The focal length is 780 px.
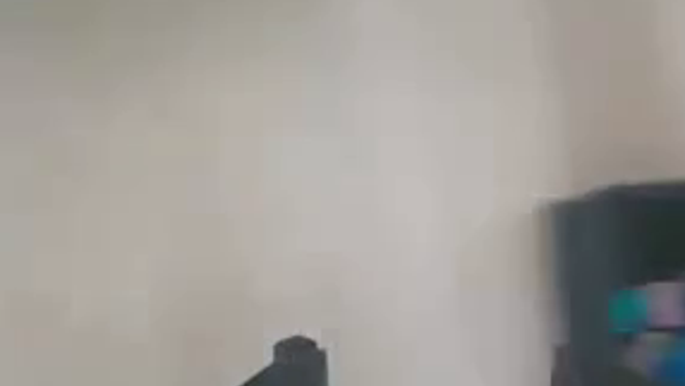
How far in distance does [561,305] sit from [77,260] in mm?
156

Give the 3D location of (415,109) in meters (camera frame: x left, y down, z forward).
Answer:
(-0.025, -0.027, 0.263)

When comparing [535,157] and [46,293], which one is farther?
[535,157]

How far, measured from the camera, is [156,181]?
0.24m

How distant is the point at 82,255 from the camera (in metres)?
0.24

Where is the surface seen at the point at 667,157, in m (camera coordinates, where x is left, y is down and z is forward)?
(-0.117, -0.013, 0.276)

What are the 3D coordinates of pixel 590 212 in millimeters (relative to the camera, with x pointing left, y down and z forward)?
(-85, 7, 263)

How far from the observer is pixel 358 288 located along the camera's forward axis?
24.9cm

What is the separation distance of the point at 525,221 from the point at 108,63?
0.14m

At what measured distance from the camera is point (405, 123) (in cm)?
26.2

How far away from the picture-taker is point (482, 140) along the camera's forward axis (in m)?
0.27

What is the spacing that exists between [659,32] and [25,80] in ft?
0.71

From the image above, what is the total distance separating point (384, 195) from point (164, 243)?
0.07 metres

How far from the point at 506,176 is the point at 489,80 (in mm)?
33

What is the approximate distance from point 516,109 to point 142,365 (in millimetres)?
149

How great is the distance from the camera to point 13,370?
0.747 feet

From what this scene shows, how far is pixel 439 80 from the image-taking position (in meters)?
0.27

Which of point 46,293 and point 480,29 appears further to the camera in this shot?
point 480,29

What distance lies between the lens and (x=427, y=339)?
250mm

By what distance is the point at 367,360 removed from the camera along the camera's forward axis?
9.67 inches

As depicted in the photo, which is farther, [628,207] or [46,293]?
[628,207]
